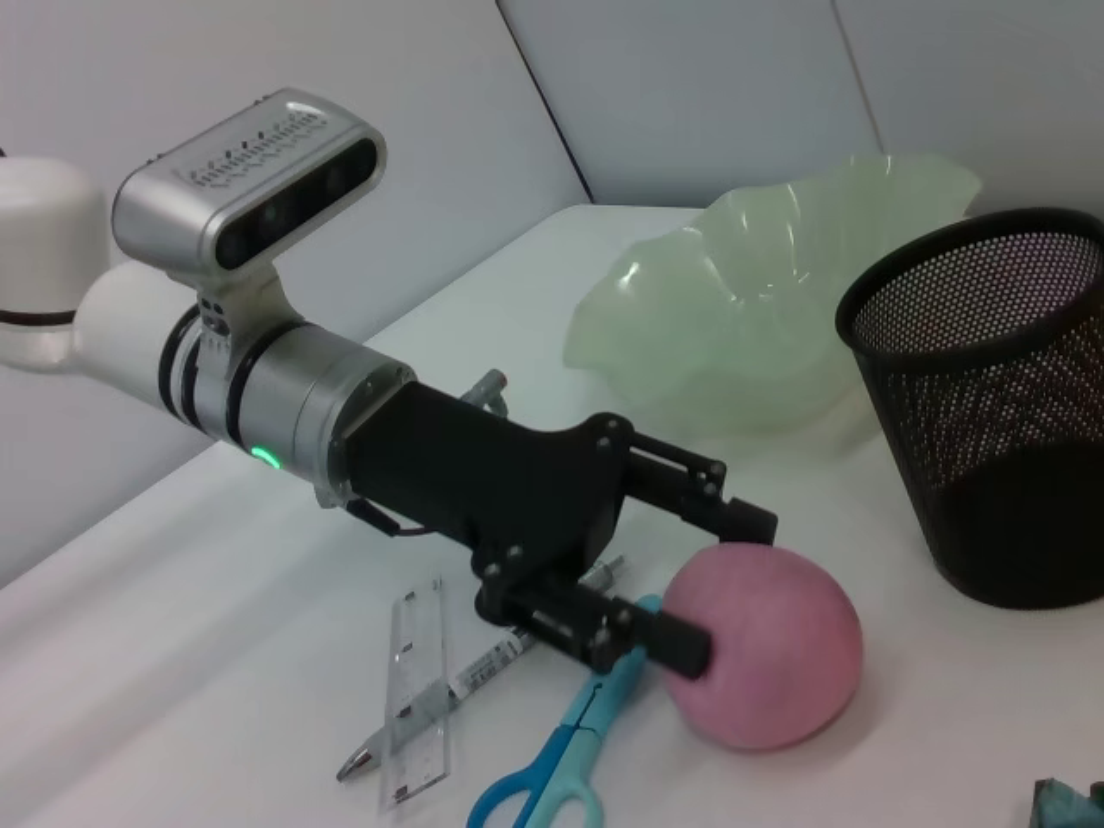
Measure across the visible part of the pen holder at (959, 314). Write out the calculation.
Actual size ≈ 12.5 cm
Edges: (970, 221), (970, 594)
Size in pixels = 594 - 221 = 373 px
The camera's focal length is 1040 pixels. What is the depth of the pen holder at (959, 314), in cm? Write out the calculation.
Distance from the camera = focal length × actual size / size in pixels = 1040 × 12.5 / 373 = 34.9 cm
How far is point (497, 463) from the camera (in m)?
0.348
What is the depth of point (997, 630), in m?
0.343
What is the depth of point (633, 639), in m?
0.318
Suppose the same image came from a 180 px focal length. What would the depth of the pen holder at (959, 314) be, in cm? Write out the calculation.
Distance from the camera = focal length × actual size / size in pixels = 180 × 12.5 / 373 = 6.0 cm
